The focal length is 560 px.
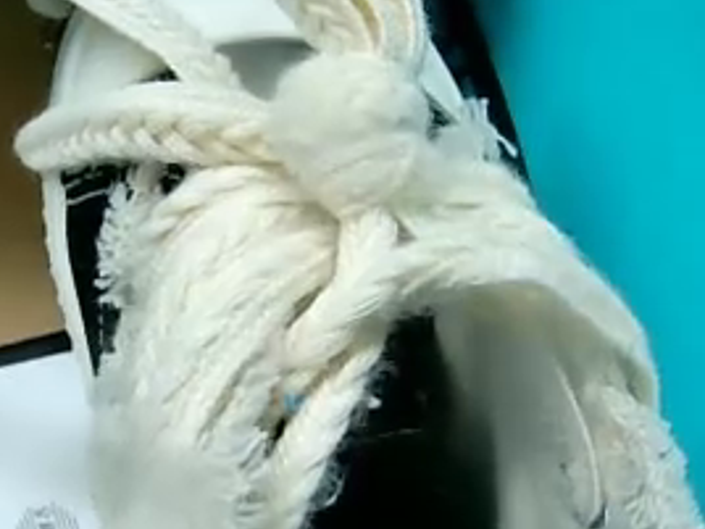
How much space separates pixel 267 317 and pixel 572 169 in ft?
0.304

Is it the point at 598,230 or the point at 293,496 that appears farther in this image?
the point at 598,230

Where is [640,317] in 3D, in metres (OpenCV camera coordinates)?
(0.062, 0.007, 0.106)

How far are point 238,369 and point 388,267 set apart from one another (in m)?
0.018

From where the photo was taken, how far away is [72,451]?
11.4 centimetres

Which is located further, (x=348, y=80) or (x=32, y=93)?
(x=32, y=93)

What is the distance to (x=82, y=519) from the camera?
0.112 metres

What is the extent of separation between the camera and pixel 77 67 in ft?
0.267

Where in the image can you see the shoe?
(380, 364)

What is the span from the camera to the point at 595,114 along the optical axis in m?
0.110

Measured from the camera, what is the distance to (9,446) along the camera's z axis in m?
0.109

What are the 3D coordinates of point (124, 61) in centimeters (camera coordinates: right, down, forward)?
(-3.2, -3.3, 7.8)

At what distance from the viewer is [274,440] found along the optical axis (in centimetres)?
5.0

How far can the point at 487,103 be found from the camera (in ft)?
0.441

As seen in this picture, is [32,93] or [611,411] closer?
[611,411]

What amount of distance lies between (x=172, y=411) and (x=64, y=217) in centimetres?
4.9

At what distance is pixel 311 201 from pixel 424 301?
0.016 meters

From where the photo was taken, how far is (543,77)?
121 mm
